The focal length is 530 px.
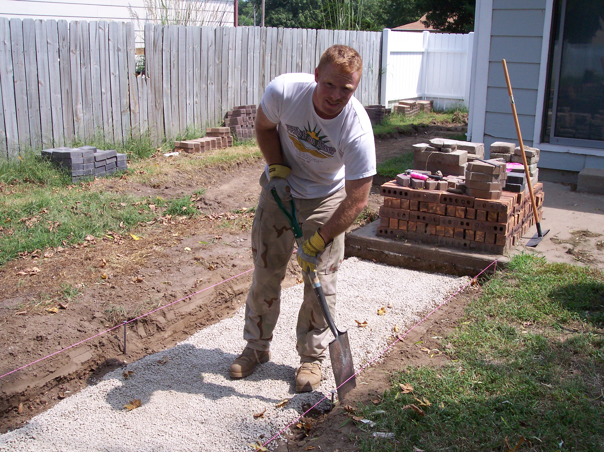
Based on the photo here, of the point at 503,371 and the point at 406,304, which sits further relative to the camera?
the point at 406,304

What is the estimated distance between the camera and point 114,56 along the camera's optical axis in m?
8.62

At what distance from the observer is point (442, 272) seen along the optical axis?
5.32 metres

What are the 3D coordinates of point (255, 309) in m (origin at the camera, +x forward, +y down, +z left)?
(3.62, 0.58, 0.32)

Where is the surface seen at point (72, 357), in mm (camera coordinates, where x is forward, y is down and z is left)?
(3877, 971, 1688)

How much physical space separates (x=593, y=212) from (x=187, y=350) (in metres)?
5.02

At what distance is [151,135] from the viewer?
930 centimetres

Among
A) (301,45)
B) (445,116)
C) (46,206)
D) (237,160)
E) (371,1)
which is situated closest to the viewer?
(46,206)

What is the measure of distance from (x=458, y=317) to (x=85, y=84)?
6.80 metres

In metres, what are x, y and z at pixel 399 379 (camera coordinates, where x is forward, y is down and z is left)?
(3.46, 1.01, -0.64)

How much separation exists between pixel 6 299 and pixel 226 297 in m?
1.81

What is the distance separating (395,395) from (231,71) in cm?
878

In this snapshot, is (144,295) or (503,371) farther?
(144,295)

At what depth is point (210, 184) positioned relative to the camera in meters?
8.01

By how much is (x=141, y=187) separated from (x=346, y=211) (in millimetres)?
4957

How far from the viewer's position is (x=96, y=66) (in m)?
8.39

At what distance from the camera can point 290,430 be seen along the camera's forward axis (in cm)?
315

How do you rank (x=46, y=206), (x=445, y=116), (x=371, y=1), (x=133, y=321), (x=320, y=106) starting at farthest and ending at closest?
(x=371, y=1)
(x=445, y=116)
(x=46, y=206)
(x=133, y=321)
(x=320, y=106)

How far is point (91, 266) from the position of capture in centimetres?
490

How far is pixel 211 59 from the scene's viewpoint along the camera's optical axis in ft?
33.7

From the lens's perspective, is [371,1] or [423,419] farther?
[371,1]

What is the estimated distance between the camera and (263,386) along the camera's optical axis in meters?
3.57

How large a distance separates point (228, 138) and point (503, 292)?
6769mm
